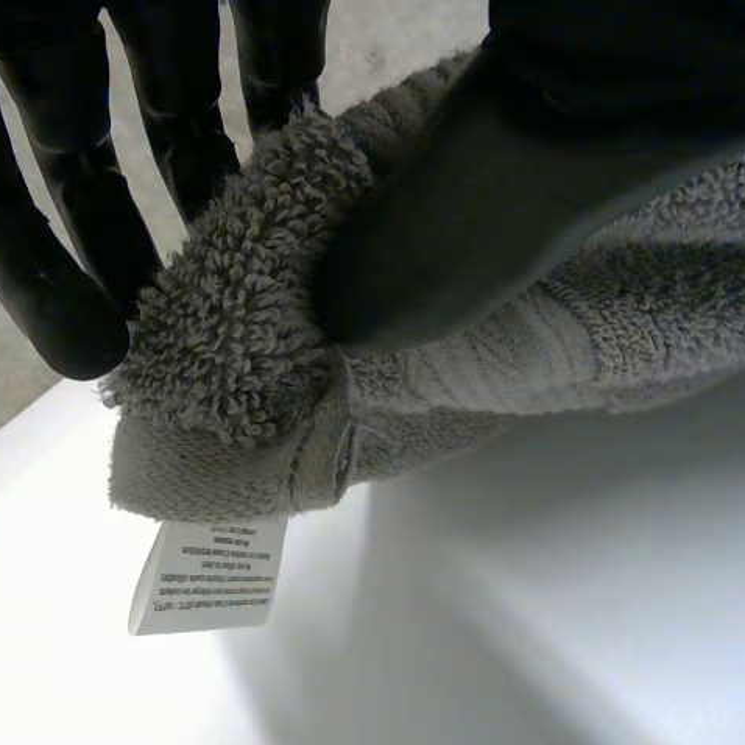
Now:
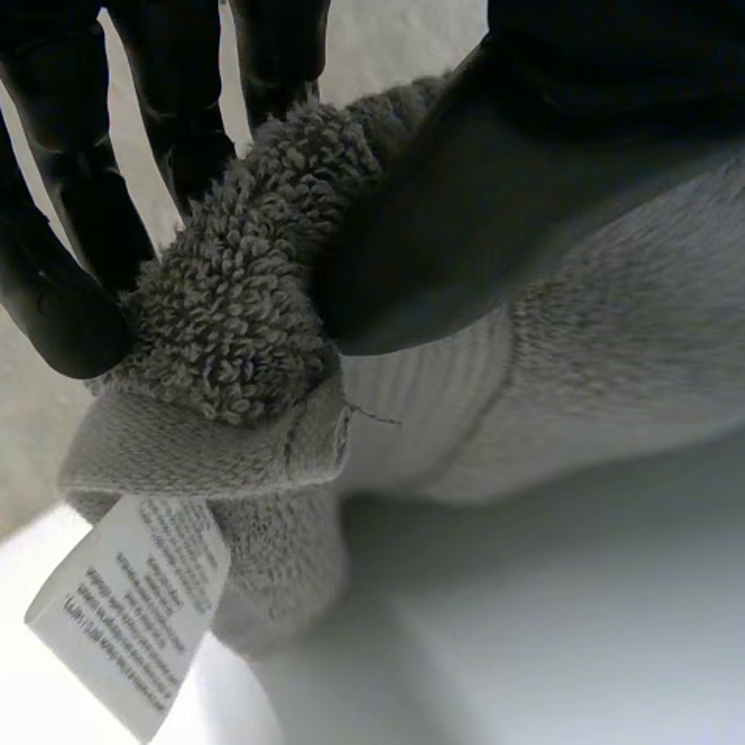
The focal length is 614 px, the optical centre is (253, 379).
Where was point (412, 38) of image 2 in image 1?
out of view
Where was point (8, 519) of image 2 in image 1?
out of view
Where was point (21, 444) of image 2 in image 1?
out of view
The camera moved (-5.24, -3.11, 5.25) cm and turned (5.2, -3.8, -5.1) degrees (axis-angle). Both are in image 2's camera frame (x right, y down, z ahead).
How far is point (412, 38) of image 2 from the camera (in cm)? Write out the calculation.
Same point in image 1: out of view, so can't triangulate
Estimated depth ≈ 63.8 cm
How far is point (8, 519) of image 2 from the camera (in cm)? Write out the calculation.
Same point in image 1: out of view, so can't triangulate
Estimated depth ≈ 65.0 cm
